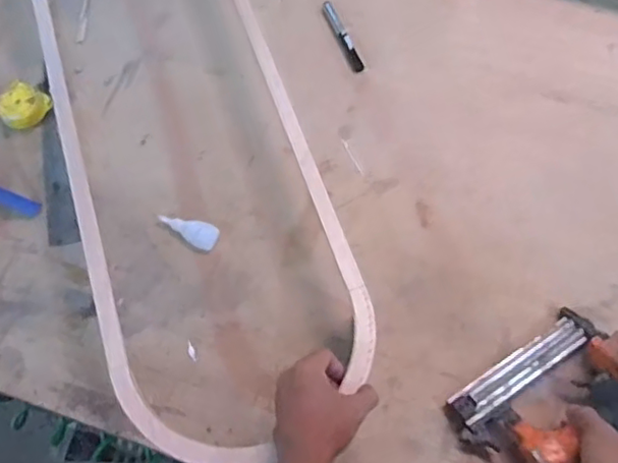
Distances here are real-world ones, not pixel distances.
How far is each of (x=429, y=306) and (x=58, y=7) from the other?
2.525 ft

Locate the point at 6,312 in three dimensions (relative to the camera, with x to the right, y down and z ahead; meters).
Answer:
(-0.387, 0.104, 0.799)

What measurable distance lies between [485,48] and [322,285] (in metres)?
0.510

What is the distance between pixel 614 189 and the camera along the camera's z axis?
91.4 cm

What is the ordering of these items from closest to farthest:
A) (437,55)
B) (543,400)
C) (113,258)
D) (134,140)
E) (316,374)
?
(316,374), (543,400), (113,258), (134,140), (437,55)

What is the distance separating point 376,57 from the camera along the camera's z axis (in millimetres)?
993

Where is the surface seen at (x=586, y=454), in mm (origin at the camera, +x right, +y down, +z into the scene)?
(275, 221, 630)

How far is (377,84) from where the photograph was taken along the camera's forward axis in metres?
0.974

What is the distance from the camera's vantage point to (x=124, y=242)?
83.6 centimetres

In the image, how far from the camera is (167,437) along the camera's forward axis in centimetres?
64.3

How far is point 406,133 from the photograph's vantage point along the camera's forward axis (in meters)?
0.934

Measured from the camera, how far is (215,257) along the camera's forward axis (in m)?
0.841

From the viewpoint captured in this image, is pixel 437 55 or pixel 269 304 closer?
pixel 269 304

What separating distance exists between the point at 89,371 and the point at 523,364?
20.50 inches

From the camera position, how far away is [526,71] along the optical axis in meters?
1.011

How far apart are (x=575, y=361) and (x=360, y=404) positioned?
29.4 cm

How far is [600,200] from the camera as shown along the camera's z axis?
0.905 metres

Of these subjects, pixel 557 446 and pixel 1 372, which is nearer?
pixel 557 446

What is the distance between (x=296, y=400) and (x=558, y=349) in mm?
333

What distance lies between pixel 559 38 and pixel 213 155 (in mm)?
597

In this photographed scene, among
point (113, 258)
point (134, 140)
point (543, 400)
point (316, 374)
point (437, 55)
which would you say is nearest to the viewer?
point (316, 374)

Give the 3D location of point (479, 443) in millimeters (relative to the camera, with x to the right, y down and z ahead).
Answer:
(193, 241, 721)
